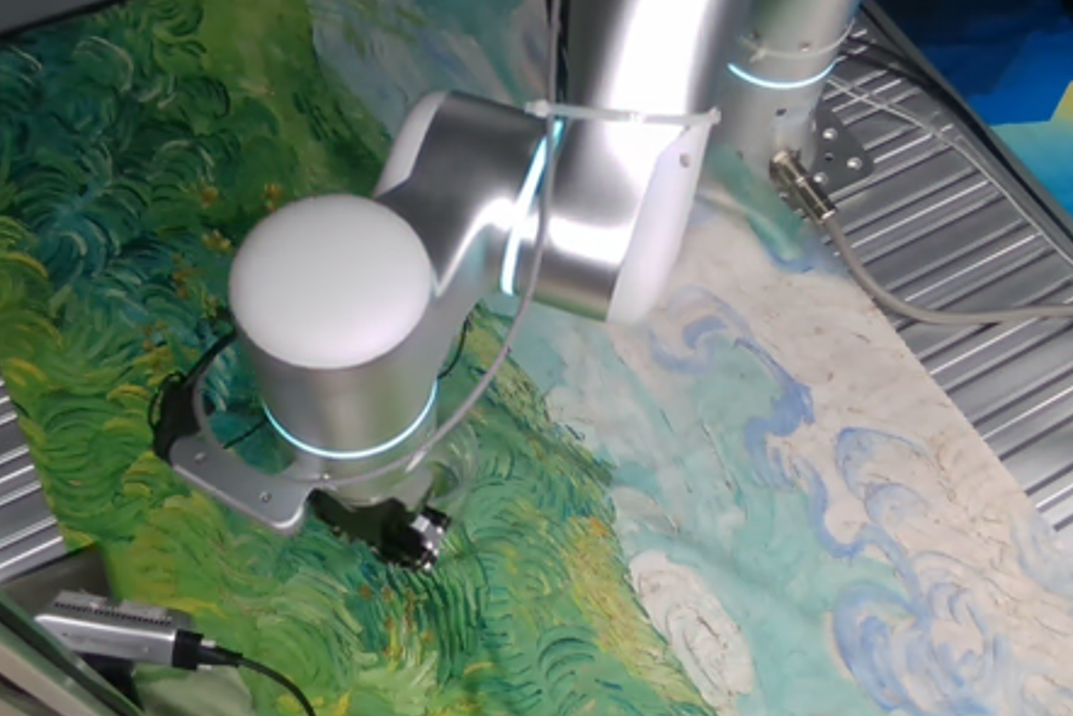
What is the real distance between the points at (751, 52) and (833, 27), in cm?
7.7
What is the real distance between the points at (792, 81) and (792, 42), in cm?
5.5
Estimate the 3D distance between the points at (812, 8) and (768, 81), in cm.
9.8
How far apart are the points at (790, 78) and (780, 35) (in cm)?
6.0
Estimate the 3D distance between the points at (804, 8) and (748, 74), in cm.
10.0
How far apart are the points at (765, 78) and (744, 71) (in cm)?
2.2
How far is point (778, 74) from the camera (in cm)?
106.7
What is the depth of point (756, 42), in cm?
104.5
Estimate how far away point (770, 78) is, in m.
1.07
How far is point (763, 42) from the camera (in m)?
1.04
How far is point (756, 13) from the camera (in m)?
1.02
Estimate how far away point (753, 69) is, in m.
1.07
